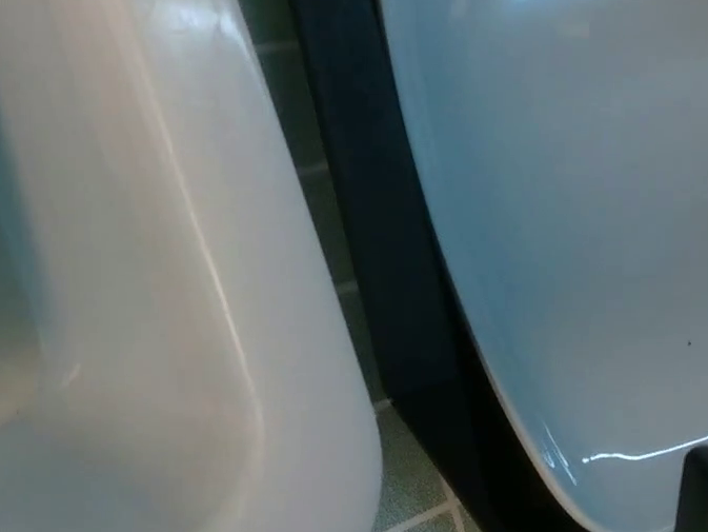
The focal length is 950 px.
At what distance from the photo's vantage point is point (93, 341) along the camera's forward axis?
0.231m

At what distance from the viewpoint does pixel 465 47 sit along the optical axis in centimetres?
33.2

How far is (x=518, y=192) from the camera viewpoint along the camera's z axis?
334 millimetres

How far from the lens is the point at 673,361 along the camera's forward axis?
0.349 m

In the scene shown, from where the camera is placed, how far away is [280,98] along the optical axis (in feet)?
1.012

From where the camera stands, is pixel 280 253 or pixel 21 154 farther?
pixel 21 154

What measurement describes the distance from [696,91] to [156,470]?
281 millimetres

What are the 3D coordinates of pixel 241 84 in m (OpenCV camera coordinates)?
(-0.018, -0.029, 0.153)

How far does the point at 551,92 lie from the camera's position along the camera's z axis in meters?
0.344

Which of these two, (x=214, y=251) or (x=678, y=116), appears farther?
(x=678, y=116)

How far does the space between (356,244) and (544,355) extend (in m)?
0.087

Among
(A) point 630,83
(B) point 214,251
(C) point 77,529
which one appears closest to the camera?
(B) point 214,251

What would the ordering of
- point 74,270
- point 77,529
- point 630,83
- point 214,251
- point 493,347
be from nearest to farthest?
point 214,251, point 77,529, point 74,270, point 493,347, point 630,83

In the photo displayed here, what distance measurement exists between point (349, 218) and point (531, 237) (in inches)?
3.15

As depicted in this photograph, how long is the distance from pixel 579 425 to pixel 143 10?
0.230 metres

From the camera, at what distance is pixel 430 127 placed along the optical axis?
0.322 m

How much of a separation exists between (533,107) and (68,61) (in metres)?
0.215

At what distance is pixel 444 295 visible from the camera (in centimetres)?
29.6

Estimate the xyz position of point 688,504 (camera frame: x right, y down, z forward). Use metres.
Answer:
(0.040, 0.028, 0.112)

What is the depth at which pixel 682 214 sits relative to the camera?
0.360 metres

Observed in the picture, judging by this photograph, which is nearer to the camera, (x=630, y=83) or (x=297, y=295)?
(x=297, y=295)

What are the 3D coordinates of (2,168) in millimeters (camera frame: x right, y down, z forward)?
(-91, -25, 253)

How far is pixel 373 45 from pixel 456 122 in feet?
0.154
